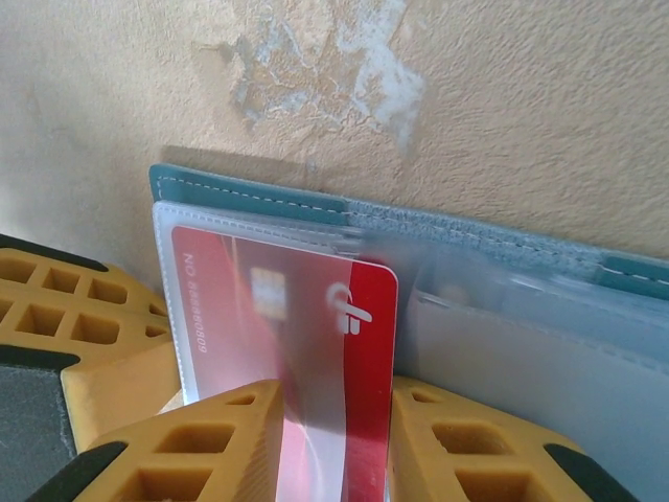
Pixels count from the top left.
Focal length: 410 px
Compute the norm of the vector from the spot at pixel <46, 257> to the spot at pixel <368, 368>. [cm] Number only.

9.9

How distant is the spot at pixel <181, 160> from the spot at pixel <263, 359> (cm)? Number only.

5.5

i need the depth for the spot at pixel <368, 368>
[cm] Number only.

8.2

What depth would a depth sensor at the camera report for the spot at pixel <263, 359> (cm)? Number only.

9.5

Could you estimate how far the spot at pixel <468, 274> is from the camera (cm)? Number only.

7.5

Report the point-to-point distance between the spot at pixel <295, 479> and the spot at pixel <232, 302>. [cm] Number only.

5.1

